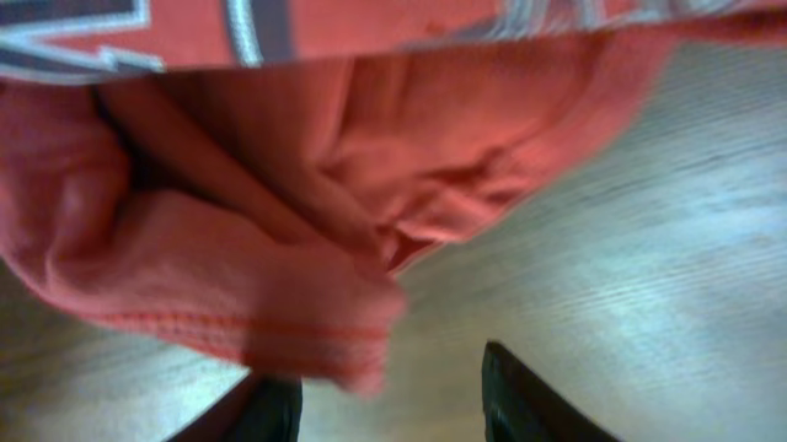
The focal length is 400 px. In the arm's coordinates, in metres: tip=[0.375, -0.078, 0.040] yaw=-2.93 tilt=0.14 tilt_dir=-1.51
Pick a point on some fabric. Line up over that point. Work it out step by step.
Fabric: pixel (225, 195)
Going straight down, the gripper lands at: (389, 275)
Offset right in the image: about -0.036 m
Offset up in the image: about 0.039 m
Image right, in the arm's axes = (cos(yaw), sin(yaw)) = (cos(-2.93), sin(-2.93)) = (-0.978, -0.210)
Image up, in the arm's axes = (-sin(yaw), cos(yaw)) = (0.210, -0.978)
Move = offset right * image right + offset up * image up = -0.036 * (-0.978, -0.210) + 0.039 * (0.210, -0.978) = (0.043, -0.031) m
Goal = tip + move = (0.375, -0.078) + (0.043, -0.031) = (0.418, -0.109) m
Length of the move = sqrt(0.043^2 + (-0.031)^2) = 0.053 m
Lined up already (within 0.02 m)? 0.053 >= 0.02, so no
